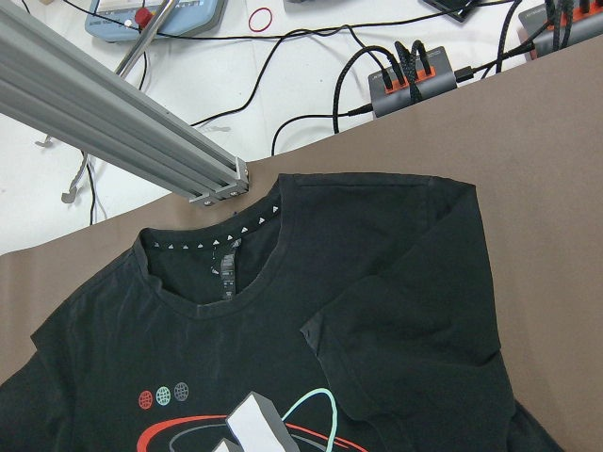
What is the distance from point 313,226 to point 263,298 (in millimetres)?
84

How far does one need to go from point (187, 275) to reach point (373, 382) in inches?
8.95

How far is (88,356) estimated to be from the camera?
48.9 centimetres

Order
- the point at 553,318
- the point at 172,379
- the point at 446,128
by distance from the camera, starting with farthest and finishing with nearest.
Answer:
1. the point at 172,379
2. the point at 446,128
3. the point at 553,318

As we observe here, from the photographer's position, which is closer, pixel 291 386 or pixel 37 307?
pixel 291 386

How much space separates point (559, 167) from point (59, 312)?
543 millimetres

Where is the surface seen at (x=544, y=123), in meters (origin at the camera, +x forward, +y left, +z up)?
(0.358, -0.198, 0.083)

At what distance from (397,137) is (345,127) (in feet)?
0.492

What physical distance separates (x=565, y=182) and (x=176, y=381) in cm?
39.6

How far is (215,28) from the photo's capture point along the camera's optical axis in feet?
2.275

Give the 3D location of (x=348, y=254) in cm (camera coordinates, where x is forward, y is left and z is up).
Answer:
(39.6, -4.1, -2.7)

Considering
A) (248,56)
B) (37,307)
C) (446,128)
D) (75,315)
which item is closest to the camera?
(446,128)

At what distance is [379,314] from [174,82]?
532 millimetres

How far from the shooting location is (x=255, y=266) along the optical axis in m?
0.431

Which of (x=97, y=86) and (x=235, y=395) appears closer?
(x=97, y=86)

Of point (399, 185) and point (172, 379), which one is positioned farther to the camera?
point (172, 379)

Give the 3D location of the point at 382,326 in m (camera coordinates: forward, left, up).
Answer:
(0.359, -0.065, -0.084)

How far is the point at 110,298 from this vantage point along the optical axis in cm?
49.8

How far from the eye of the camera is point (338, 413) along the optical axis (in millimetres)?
367

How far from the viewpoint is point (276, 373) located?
15.67 inches

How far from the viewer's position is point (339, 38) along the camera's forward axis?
0.592 metres

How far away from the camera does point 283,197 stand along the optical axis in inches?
16.71

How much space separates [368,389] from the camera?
0.338 m
